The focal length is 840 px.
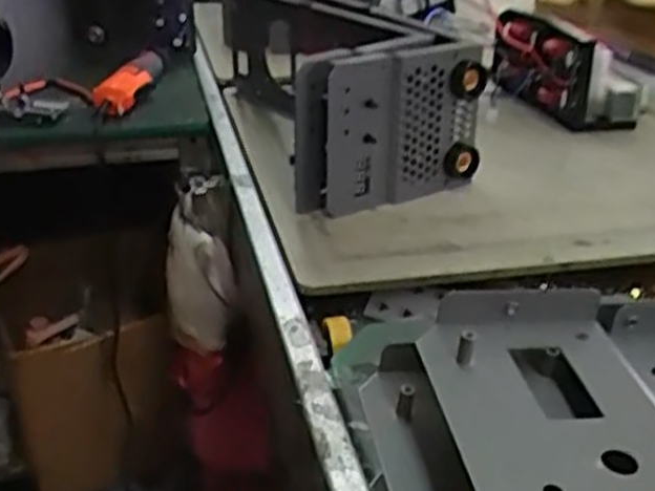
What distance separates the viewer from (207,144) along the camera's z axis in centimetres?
116.9

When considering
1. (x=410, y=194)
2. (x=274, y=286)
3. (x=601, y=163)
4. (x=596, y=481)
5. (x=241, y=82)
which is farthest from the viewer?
(x=241, y=82)

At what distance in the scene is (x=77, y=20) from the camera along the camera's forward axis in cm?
141.2

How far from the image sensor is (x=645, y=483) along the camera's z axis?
9.58 inches

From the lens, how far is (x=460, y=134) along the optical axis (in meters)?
0.935

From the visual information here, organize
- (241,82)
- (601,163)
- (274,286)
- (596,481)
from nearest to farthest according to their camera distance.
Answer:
1. (596,481)
2. (274,286)
3. (601,163)
4. (241,82)

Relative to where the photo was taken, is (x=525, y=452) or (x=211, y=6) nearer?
(x=525, y=452)

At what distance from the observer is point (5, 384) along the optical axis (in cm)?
147.7

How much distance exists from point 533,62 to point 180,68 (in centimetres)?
57.6

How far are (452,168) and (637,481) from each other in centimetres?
67.7

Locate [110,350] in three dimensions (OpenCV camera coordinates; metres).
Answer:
(-0.329, 0.160, 1.295)

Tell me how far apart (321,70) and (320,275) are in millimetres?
198

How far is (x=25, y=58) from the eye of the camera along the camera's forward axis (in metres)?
1.228

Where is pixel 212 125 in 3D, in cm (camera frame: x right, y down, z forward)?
(-15.1, -15.8, 111.7)

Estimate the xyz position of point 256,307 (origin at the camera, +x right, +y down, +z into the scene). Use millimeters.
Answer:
(-76, 68, 915)

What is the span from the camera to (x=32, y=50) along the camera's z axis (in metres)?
1.242

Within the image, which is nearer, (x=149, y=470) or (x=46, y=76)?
(x=46, y=76)

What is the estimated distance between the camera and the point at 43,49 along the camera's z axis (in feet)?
4.146

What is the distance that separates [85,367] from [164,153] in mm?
375

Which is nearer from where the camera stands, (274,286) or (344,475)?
(344,475)

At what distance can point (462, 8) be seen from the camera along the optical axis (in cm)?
188.6

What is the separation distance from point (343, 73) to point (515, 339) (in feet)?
1.742

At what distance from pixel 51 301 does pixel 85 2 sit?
584 mm
